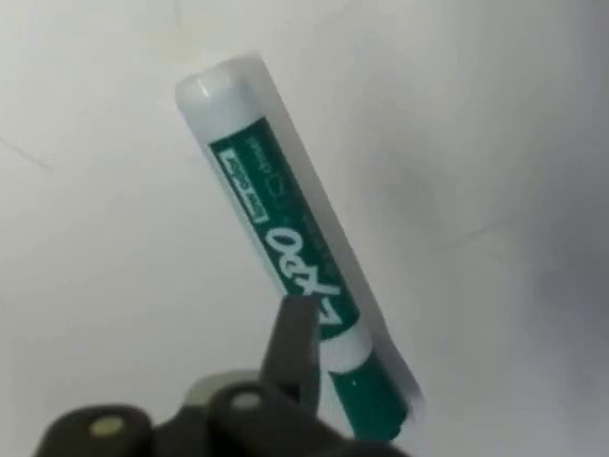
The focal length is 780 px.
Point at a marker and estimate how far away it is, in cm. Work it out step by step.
Location: (293, 247)
Endpoints: (212, 69), (395, 435)
Apparent size = √((395 - 212)² + (435 - 69)²) = 409 px
True size ≈ 12.0 cm
Distance from the camera = focal length · true size / apparent size = 780 · 12.0 / 409 = 22.9 cm
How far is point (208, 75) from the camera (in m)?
0.21
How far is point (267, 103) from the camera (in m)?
0.22
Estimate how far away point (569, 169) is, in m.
0.24
